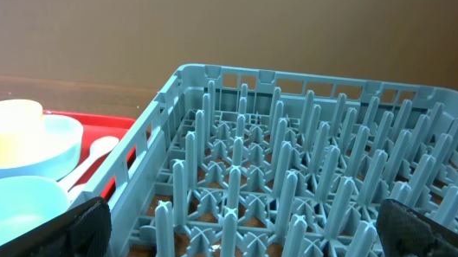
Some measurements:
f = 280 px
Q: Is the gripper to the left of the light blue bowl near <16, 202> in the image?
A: No
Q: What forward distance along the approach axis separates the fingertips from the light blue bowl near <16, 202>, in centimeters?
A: 14.2 centimeters
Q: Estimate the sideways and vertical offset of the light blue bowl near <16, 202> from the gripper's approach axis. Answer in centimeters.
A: 23.0 centimeters left, 13.0 centimeters down
